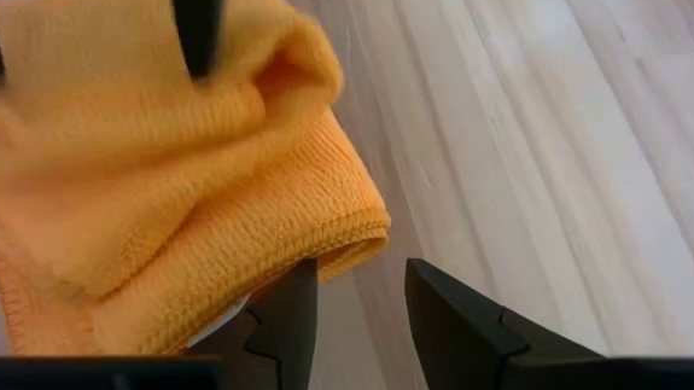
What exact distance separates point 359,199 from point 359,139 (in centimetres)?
4.8

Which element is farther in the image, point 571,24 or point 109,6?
point 571,24

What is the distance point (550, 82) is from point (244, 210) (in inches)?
6.21

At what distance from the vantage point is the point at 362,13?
6.94 inches

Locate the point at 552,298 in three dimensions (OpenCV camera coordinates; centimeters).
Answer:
(7.7, 3.9, 14.9)

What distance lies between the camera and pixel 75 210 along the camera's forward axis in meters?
0.091

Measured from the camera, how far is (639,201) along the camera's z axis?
0.173m

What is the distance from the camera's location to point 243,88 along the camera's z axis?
10.2 centimetres

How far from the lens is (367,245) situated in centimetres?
12.4

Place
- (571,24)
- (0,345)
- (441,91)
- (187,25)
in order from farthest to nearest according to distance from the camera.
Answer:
(571,24) > (441,91) > (0,345) > (187,25)

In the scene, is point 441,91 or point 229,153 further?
point 441,91

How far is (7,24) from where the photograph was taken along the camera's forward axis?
94 millimetres

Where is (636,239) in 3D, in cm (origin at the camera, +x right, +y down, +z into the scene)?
(12.1, 1.9, 16.6)

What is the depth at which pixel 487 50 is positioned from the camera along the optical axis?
0.604 ft

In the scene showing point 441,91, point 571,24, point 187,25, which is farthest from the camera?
point 571,24

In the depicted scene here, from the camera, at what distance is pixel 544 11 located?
200mm

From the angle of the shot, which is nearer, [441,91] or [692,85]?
[441,91]

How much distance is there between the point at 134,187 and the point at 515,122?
152 millimetres

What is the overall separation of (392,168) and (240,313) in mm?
96

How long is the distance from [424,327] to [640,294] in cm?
11.9

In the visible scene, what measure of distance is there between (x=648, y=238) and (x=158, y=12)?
0.198 m

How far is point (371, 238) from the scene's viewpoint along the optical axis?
0.400 ft

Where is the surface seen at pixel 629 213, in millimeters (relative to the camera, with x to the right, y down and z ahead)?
(120, 8, 170)
